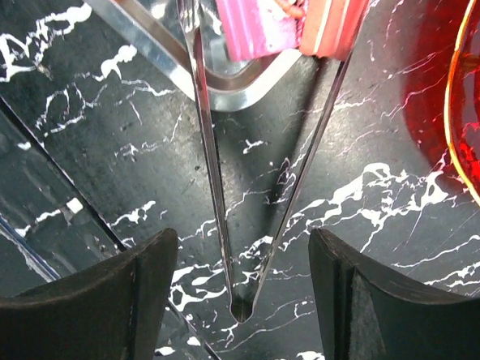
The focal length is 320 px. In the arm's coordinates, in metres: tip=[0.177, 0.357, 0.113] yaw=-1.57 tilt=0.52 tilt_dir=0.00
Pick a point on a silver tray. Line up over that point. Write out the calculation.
Silver tray: pixel (147, 23)
Spot straight below the gripper: (245, 174)
Error right in the picture ≈ -0.059 m
Error up in the picture ≈ 0.098 m
Picture right, in the arm's axes = (cos(yaw), sin(yaw)) = (cos(-1.57), sin(-1.57)) = (0.001, -1.000)
Picture up, in the arm's axes = (-sin(yaw), cos(yaw)) = (1.000, 0.001)
Move = error right × picture right + error up × picture up = -0.059 × (0.001, -1.000) + 0.098 × (1.000, 0.001) = (0.098, 0.059) m
Goal = tip + move = (0.177, 0.357) + (0.098, 0.059) = (0.275, 0.416) m
Distance to move = √(0.098² + 0.059²) = 0.114 m
Lined up to begin with (within 0.02 m)? 0.114 ≥ 0.02, so no
